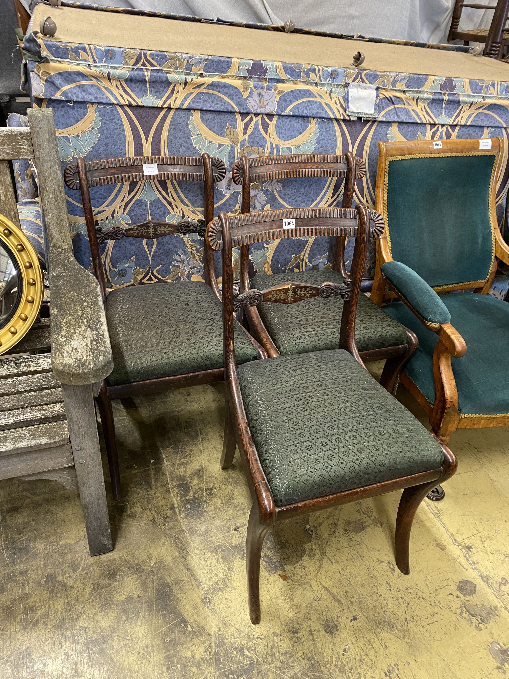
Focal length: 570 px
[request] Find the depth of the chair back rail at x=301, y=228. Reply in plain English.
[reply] 1.38 meters.
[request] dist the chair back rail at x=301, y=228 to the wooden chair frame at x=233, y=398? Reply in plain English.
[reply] Straight line: 0.45 meters.
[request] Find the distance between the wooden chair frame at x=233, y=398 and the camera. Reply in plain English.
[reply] Depth: 1.40 meters.
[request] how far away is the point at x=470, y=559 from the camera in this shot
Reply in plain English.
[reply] Around 1.55 meters.
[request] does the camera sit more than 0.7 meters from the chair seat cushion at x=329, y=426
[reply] yep
